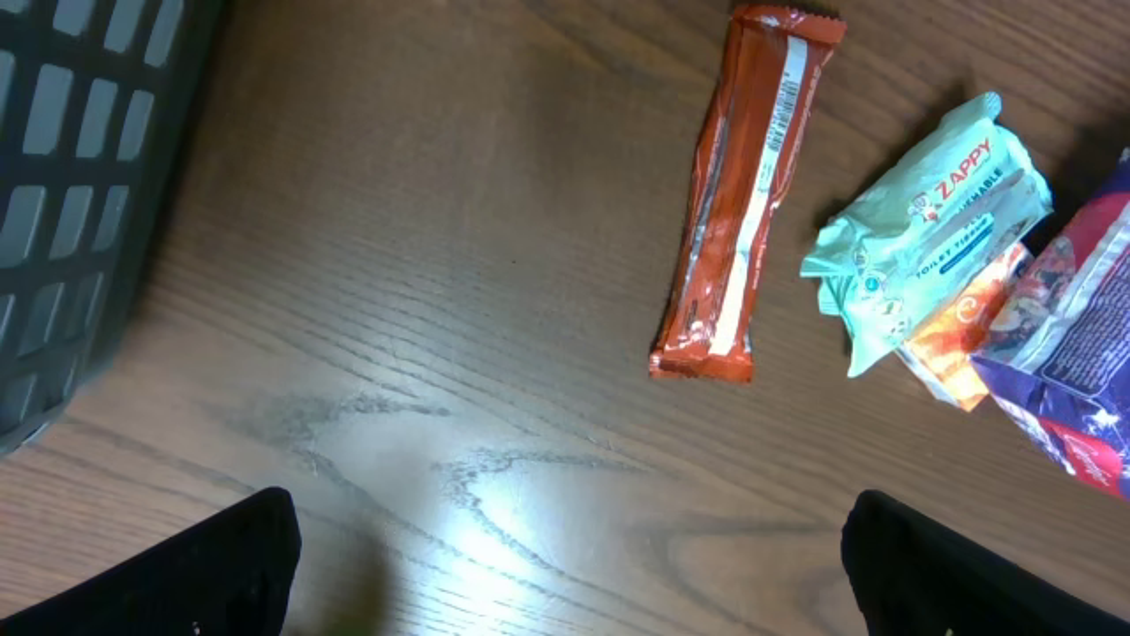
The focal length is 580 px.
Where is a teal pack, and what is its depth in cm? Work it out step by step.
Location: (947, 211)
Edge pixels: (834, 313), (1020, 143)
Size in pixels = √((1020 − 834)² + (313 − 143)²) = 252 px
Physical size ≈ 10.9 cm
Depth = focal length × physical size ÷ size in pixels = 580 × 10.9 ÷ 252 = 25.1 cm
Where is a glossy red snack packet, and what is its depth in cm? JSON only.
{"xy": [783, 41], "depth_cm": 25.3}
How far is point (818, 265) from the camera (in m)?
0.269
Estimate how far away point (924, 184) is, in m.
0.251
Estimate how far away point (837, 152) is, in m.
0.282
